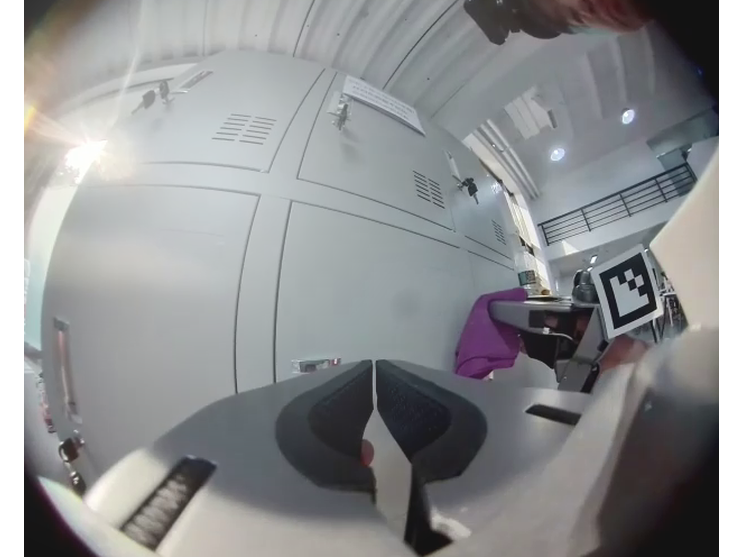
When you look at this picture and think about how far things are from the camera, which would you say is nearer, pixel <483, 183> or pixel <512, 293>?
pixel <512, 293>
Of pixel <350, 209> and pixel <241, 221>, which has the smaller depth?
pixel <241, 221>
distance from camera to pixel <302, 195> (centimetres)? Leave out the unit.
15.9
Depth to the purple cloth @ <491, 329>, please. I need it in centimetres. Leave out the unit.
18.2
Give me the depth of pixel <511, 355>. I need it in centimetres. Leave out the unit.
16.0
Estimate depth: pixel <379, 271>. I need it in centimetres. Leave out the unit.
18.3
